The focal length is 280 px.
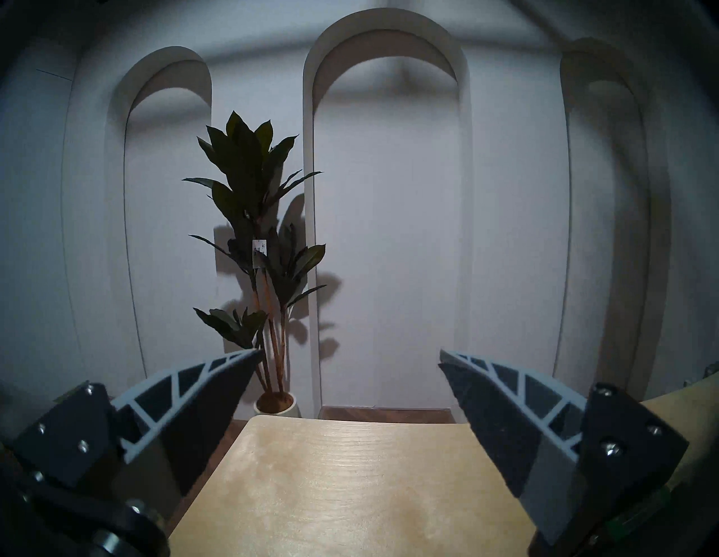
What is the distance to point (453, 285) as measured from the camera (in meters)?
1.495

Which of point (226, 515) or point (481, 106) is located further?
point (481, 106)

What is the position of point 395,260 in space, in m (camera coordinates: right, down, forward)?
(0.231, -0.088, 1.511)

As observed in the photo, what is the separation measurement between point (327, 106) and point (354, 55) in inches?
12.87

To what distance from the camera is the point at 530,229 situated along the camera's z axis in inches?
48.88

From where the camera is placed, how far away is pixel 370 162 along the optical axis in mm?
1446

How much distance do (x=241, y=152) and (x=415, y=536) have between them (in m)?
1.148

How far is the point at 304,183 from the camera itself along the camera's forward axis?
1.292 metres

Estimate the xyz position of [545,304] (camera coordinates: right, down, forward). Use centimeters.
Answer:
(97.2, 14.1, 128.8)

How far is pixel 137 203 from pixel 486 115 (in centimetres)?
210.3

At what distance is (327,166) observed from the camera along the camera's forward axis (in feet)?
4.833

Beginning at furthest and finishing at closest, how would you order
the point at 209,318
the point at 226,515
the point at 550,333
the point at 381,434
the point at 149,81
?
the point at 149,81 → the point at 550,333 → the point at 209,318 → the point at 381,434 → the point at 226,515

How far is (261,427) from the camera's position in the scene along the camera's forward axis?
1.371ft

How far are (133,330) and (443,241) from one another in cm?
210.8

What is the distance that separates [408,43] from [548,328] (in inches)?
67.00

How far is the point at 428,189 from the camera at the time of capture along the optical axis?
1.436m

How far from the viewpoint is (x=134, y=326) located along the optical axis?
171.5 cm

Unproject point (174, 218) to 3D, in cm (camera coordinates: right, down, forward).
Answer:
(-110.0, -35.8, 158.1)

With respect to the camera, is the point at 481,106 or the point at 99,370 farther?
the point at 99,370

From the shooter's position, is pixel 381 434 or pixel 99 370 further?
pixel 99 370

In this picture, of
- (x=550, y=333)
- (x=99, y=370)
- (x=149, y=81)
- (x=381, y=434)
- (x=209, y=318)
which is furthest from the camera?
(x=99, y=370)

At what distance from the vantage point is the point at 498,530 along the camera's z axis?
228 mm

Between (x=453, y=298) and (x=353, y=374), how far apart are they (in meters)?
0.744
